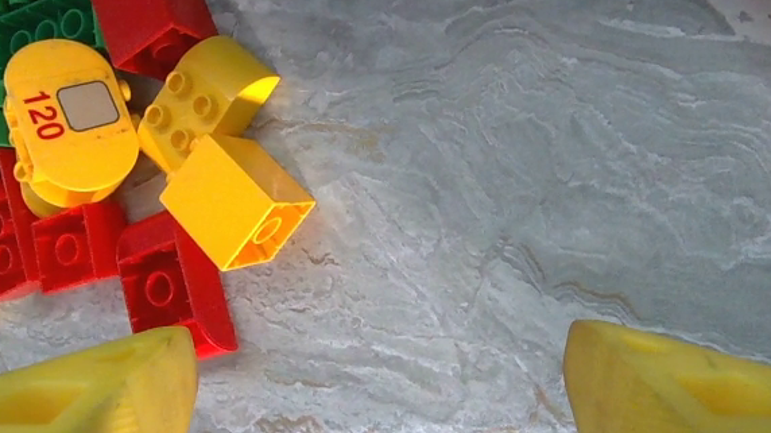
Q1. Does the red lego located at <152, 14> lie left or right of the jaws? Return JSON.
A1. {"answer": "left"}

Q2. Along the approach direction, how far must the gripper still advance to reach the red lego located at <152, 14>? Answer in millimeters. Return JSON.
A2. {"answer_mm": 134}

